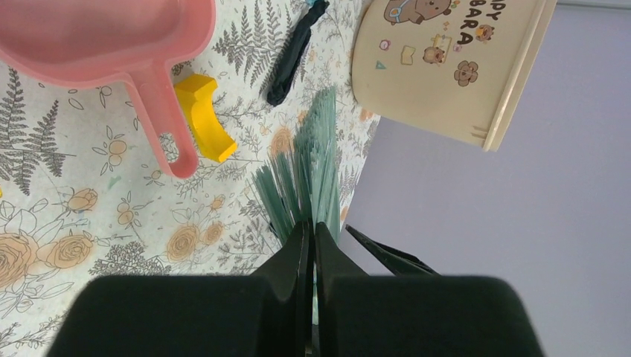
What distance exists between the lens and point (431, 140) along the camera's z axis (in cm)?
76.0

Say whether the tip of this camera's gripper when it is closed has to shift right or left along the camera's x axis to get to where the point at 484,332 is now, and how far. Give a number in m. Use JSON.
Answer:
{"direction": "right", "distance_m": 0.018}

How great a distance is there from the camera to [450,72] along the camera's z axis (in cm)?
43.3

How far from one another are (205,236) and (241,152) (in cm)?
10.1

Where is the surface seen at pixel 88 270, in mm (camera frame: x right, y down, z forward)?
(-179, 69, 248)

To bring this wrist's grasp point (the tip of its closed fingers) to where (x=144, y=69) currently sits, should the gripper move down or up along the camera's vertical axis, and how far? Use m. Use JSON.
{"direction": "up", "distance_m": 0.091}

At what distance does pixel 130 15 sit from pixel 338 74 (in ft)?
1.10

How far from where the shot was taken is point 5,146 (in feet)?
0.59

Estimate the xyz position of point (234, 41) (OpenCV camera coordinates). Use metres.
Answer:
(-0.077, -0.131, 0.296)

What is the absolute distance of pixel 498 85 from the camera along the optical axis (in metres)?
0.41

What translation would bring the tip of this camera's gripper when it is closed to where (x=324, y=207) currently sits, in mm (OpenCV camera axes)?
(6, -7, 2)

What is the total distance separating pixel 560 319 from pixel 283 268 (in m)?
0.80

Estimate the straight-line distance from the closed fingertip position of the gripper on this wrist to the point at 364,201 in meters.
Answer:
0.69

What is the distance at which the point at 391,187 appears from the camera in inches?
31.45

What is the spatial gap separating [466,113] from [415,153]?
33.0 cm

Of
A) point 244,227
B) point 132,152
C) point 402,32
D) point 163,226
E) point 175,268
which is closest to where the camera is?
point 132,152

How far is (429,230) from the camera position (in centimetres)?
76.0

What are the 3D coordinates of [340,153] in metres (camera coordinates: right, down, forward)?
(0.044, -0.054, 0.611)

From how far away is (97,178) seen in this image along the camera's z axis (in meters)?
0.23

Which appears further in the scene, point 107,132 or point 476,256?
point 476,256

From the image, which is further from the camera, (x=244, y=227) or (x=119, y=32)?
(x=244, y=227)

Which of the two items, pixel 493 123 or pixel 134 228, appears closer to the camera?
pixel 134 228

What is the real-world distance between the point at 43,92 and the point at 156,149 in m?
0.07

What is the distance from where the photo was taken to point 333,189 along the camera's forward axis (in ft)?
0.52

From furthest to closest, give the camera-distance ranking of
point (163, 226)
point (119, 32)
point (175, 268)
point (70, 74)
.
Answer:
point (175, 268)
point (163, 226)
point (119, 32)
point (70, 74)

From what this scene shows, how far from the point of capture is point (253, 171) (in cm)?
39.2

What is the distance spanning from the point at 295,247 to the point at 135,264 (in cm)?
24.4
